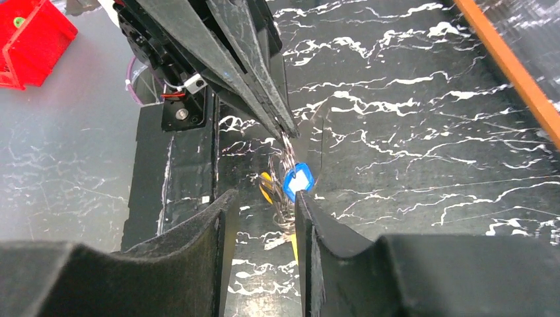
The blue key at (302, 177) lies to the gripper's right.
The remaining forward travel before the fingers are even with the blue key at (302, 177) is 2.1 centimetres.
